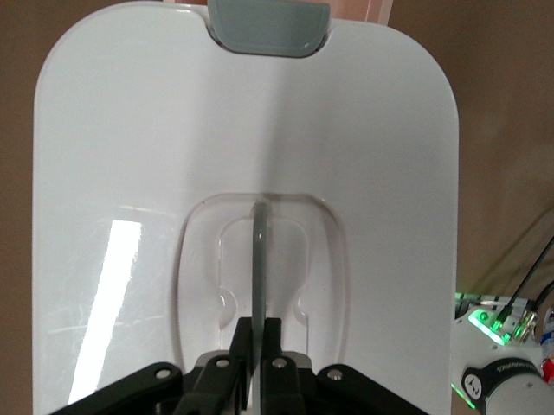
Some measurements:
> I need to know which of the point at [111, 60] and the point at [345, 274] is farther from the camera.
The point at [345, 274]
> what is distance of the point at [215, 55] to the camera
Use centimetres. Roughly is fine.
About 18 centimeters
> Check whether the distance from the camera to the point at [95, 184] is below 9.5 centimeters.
No
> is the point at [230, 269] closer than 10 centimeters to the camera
No
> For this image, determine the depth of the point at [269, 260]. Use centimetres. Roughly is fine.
About 19 centimeters
